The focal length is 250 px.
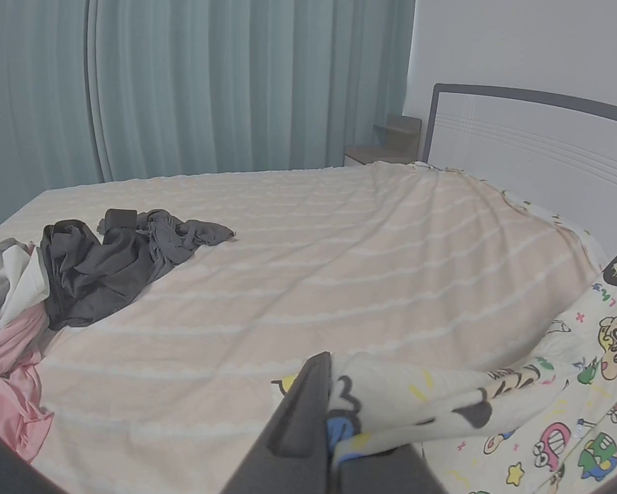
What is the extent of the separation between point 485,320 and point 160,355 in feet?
1.651

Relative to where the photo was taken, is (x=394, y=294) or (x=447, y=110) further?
(x=447, y=110)

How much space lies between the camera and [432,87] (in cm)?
108.9

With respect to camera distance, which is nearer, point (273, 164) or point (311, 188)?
point (311, 188)

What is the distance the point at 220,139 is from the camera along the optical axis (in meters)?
1.219

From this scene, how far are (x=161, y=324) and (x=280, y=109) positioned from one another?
118.1 centimetres

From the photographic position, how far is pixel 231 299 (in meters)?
0.428

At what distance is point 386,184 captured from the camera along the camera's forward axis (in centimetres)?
83.7

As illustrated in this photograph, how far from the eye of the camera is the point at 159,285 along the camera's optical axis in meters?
0.445

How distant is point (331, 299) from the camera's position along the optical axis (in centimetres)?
42.4

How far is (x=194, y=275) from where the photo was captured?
475 mm

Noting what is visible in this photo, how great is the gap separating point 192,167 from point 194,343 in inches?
45.60

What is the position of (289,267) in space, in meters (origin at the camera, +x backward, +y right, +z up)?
(-0.506, -0.037, -0.040)

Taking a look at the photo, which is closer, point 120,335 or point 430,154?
point 120,335

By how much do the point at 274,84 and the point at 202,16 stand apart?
494 millimetres

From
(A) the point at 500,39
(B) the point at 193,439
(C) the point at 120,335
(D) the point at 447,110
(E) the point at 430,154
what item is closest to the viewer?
(B) the point at 193,439

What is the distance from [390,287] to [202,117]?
3.940 ft

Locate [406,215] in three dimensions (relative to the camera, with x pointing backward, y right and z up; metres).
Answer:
(-0.640, 0.260, 0.082)

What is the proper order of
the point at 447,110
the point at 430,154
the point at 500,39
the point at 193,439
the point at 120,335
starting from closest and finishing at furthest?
the point at 193,439 → the point at 120,335 → the point at 500,39 → the point at 447,110 → the point at 430,154

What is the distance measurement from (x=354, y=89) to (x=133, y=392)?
161.0cm

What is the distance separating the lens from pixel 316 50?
1082mm

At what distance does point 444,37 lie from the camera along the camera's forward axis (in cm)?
90.9

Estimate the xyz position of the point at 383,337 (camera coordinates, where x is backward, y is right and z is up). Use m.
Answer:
(-0.354, 0.108, -0.135)
